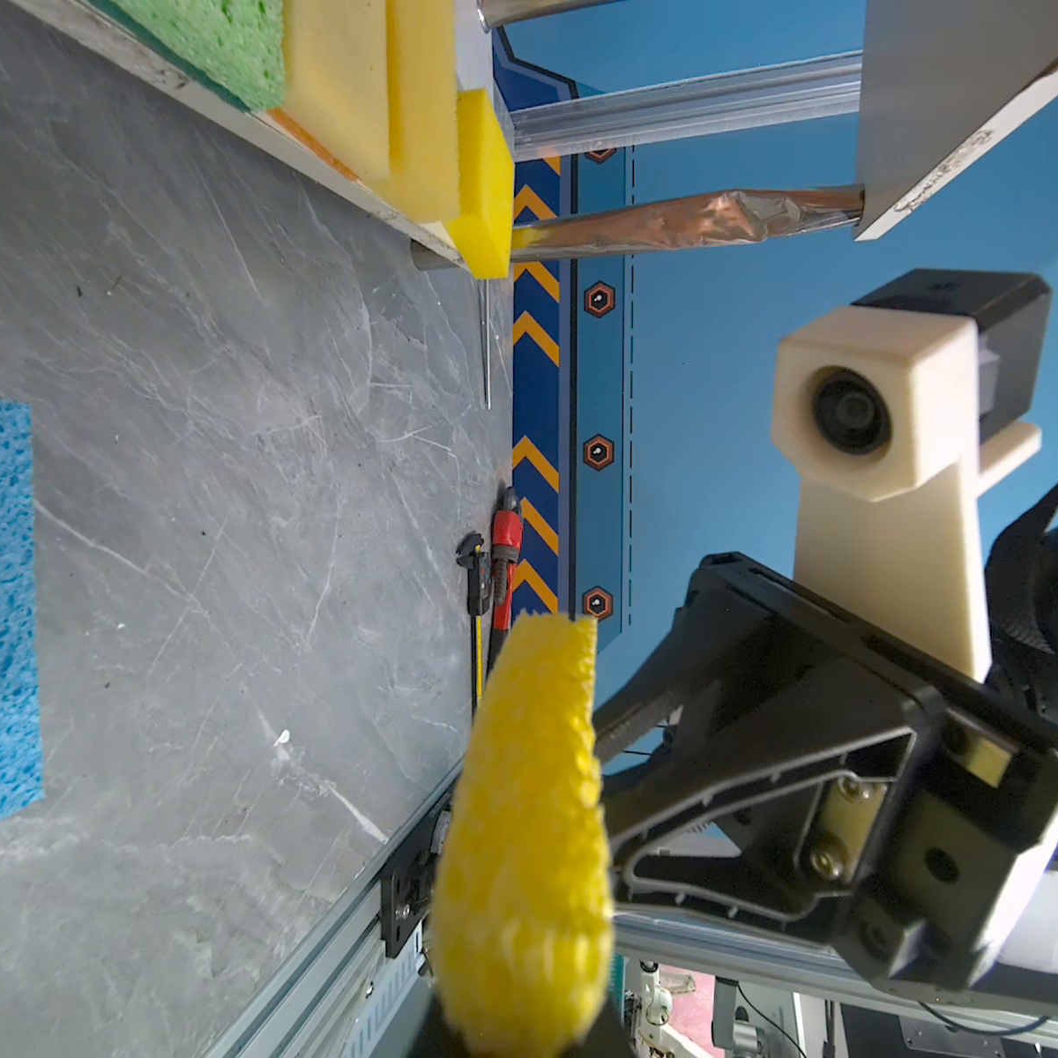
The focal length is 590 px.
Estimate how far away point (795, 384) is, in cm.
13.9
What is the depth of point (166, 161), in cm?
25.6
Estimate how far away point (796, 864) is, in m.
0.142
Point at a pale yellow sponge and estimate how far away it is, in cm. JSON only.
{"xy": [520, 916], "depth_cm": 6.2}
